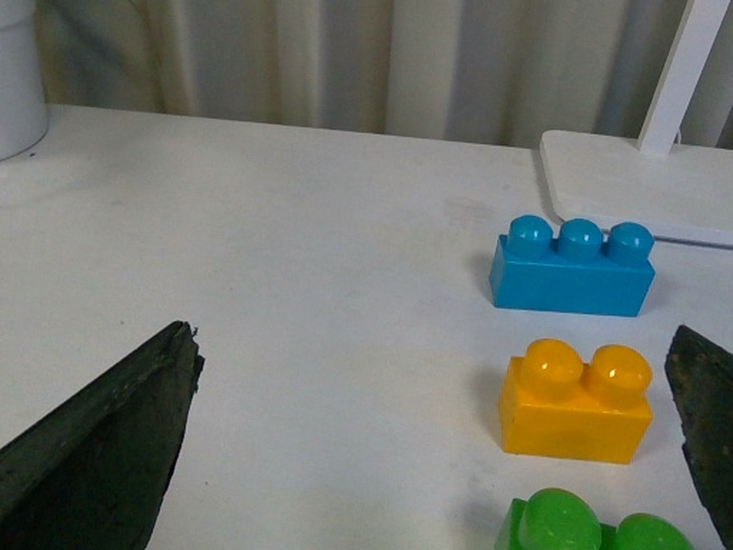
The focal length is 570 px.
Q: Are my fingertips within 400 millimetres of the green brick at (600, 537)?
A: yep
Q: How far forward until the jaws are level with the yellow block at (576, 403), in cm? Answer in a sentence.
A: Projected onto the approach axis, the distance from the fingertips to the yellow block at (576, 403) comes to 11.4 centimetres.
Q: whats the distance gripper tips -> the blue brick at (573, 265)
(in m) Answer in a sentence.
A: Measured from the fingertips, the blue brick at (573, 265) is 0.284 metres away.
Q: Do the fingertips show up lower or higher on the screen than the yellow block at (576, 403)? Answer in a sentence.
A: In the photo, the fingertips appear higher than the yellow block at (576, 403).
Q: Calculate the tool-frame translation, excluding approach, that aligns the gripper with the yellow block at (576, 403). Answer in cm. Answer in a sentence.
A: Move the gripper 8.6 centimetres to the right and 13.4 centimetres down.
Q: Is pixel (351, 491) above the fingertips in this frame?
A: Nope.
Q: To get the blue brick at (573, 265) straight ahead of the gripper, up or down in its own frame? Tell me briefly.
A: The gripper should go down.
